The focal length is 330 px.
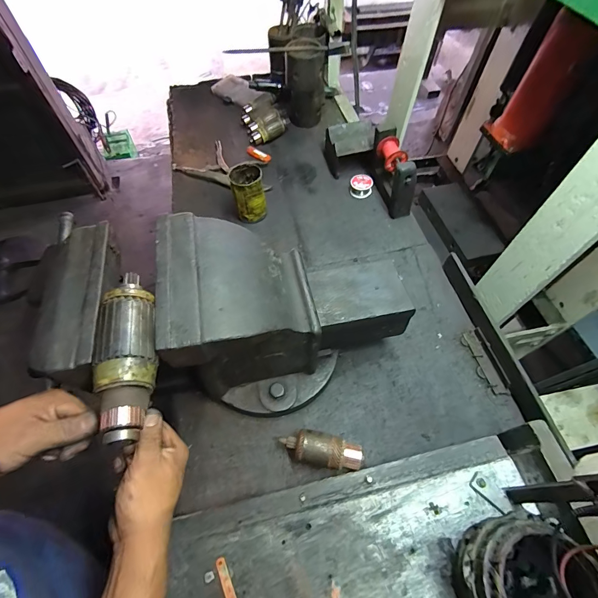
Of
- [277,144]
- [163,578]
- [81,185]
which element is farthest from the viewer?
[81,185]

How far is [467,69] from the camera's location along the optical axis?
2.052m

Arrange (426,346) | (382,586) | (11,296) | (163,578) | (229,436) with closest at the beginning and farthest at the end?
(163,578) → (382,586) → (229,436) → (426,346) → (11,296)

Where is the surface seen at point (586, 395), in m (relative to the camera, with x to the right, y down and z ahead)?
(0.561, 0.187, 0.647)

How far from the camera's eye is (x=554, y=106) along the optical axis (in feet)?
2.168

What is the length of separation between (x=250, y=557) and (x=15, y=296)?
1.858m

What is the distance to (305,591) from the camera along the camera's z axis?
422 mm

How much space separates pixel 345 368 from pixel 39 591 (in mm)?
471

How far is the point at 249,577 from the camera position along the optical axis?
1.405ft

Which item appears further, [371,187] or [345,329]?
[371,187]

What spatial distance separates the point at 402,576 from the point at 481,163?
7.350ft

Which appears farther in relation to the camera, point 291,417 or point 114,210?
point 114,210

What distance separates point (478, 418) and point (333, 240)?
0.454 metres

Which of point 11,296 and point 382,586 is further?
point 11,296

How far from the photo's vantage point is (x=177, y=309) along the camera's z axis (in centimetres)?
36.5

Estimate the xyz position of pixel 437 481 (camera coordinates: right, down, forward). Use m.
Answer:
(0.203, 0.268, 0.488)

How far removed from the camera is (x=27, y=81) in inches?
57.71

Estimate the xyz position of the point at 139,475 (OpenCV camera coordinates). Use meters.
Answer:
(-0.166, 0.184, 0.347)

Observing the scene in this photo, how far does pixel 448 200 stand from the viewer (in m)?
1.064

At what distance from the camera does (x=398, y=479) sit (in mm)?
490

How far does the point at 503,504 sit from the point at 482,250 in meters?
0.665

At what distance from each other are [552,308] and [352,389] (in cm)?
70.0

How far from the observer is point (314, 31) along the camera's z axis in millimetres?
834
